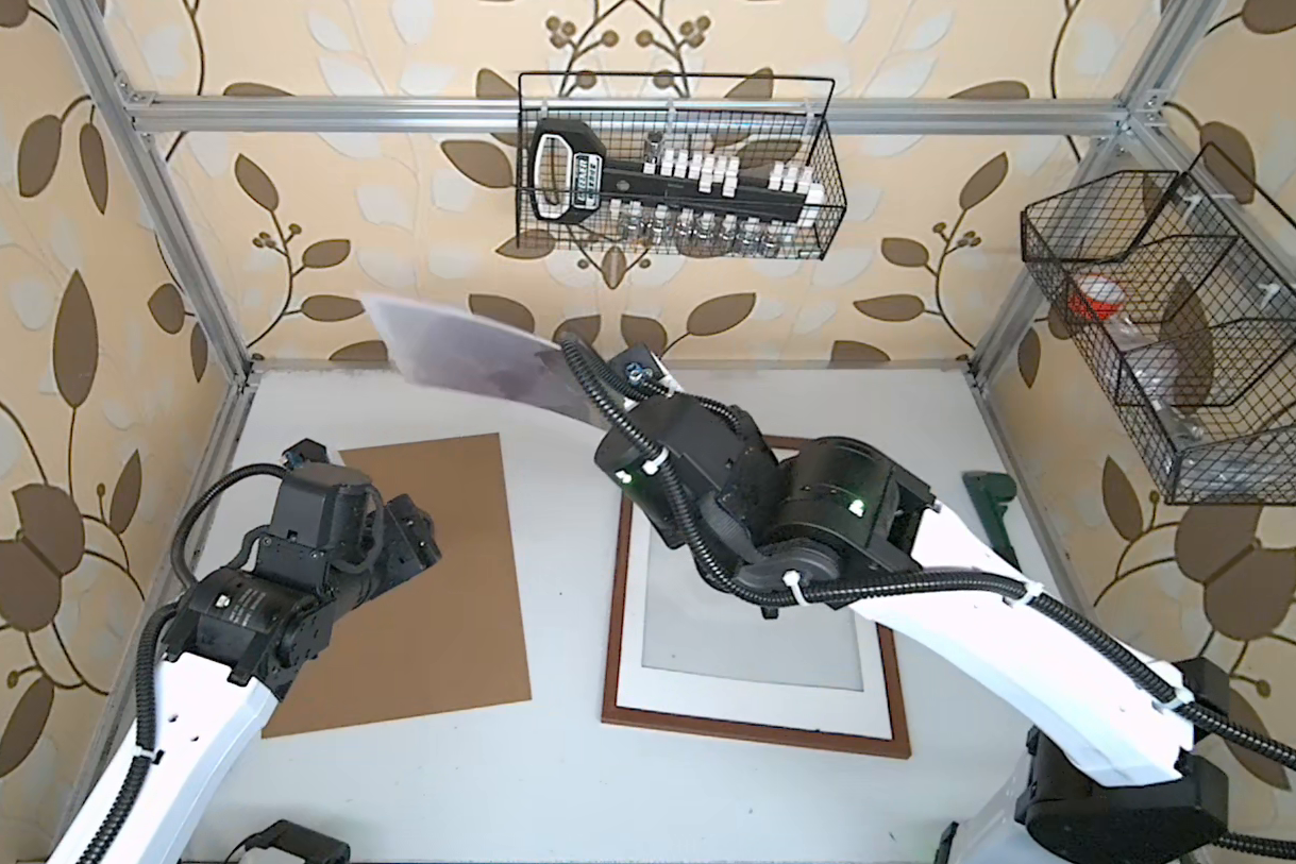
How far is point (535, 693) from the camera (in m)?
0.902
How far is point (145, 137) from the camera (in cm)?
95.2
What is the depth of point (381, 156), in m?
0.990
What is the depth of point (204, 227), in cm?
108.1
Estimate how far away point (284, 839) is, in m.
0.671
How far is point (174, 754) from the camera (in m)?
0.445
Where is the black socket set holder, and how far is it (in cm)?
(573, 173), 86.2 cm
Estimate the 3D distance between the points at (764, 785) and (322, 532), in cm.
59.3
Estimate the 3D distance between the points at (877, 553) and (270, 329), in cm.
105.8
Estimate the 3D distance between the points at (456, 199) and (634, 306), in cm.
31.1
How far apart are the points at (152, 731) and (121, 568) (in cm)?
61.6
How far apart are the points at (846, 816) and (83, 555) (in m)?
0.896
